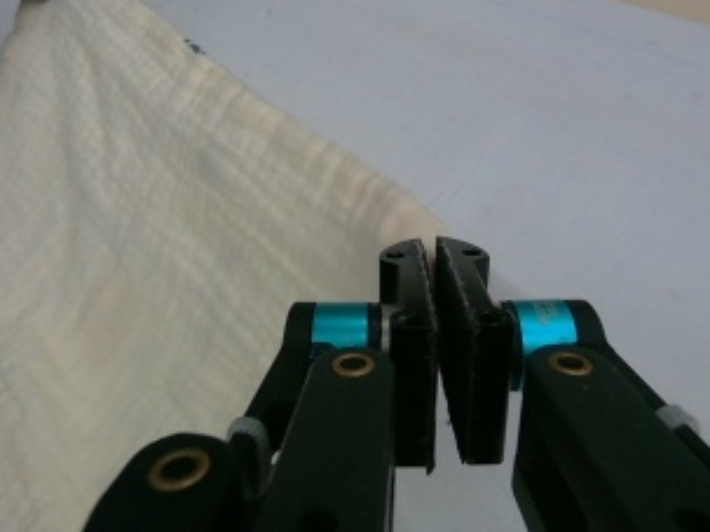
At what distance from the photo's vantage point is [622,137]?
0.630 ft

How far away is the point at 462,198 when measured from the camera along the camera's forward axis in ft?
0.651

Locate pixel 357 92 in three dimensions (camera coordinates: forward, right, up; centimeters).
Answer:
(24.9, 0.1, 8.5)

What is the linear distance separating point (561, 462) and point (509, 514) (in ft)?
0.306

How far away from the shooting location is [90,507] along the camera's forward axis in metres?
0.174

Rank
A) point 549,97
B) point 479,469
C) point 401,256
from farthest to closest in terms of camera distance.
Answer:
point 549,97
point 479,469
point 401,256

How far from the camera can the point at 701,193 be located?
17.1cm

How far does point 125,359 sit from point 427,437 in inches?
6.31

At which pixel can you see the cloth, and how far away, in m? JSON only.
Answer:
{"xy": [115, 275], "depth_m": 0.227}

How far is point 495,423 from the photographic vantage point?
0.261 feet

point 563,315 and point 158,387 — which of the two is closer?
point 563,315

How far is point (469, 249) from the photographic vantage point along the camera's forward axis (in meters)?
0.105

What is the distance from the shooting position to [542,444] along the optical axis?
0.066 metres

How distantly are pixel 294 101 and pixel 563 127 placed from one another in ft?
0.431

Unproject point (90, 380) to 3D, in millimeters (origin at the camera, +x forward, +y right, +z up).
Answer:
(203, -103, -45)

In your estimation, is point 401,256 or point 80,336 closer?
point 401,256

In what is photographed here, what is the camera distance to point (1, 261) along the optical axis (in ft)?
0.843

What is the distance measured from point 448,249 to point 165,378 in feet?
0.439
